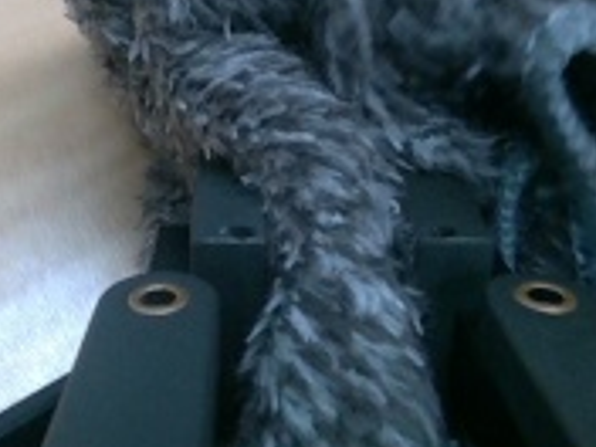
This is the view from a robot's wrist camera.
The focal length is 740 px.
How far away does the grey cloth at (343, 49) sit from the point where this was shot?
9.4 centimeters from the camera.
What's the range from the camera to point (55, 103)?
Point (55, 103) sits about 15.3 centimeters away.
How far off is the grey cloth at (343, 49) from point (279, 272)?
3.1 centimeters or so.
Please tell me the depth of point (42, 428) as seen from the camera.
About 7.3 centimeters from the camera.
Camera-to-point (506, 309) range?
Somewhere near 7.5 centimeters.
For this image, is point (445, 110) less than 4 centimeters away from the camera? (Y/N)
N
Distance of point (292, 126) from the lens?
The camera is 9.0 centimeters from point (292, 126).
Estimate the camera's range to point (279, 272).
I'd say 8.3 centimeters.
